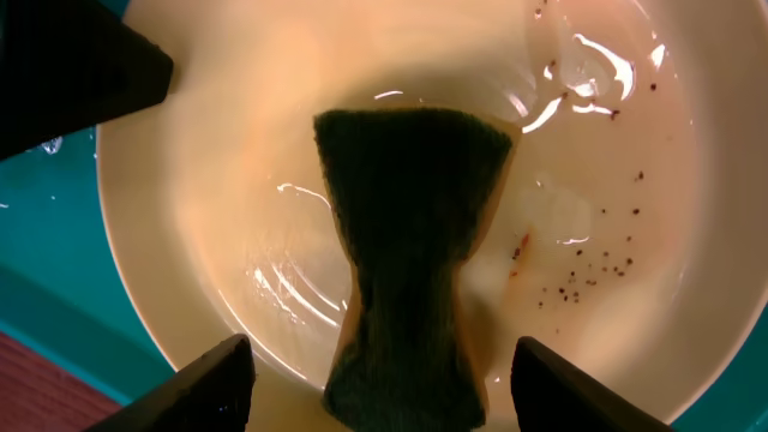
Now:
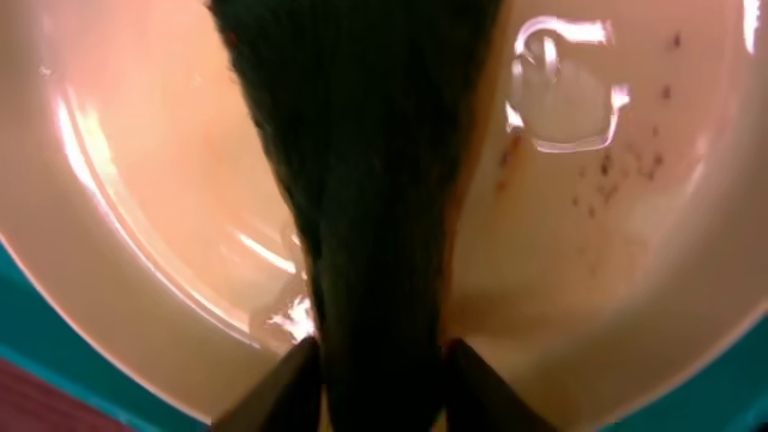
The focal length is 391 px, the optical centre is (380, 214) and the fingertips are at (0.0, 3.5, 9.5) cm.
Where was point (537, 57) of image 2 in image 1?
[541, 182]
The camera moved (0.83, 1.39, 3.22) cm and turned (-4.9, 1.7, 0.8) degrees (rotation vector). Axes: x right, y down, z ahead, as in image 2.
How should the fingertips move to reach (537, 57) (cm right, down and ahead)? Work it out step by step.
Same point in image 1: (541, 182)
Lens distortion: small
Without the rotation = (541, 182) rotated by (4.9, -1.7, -0.8) degrees = (529, 146)
Parallax in y = 146 - 57 = 89 px
Pixels from centre = 146 - 214 = -68 px
Depth = (focal length * move down - pixels from centre * move ahead) / parallax = (391 * 1.39 - (-68) * 3.22) / 89 = (543.49 - (-218.96)) / 89 = 762.45 / 89 = 8.6 cm
Right of the camera = (x - centre x) * depth / focal length = (537 - 380) * 8.6 / 391 = 3.5 cm
Down from the camera = (y - centre y) * depth / focal length = (57 - 214) * 8.6 / 391 = -3.5 cm
From the fingertips = (right, down, depth) - fingertips = (3.5, -3.5, 8.6) - (0.0, 3.5, 9.5) = (3.5, -7.0, -0.9) cm
Between the fingers? no
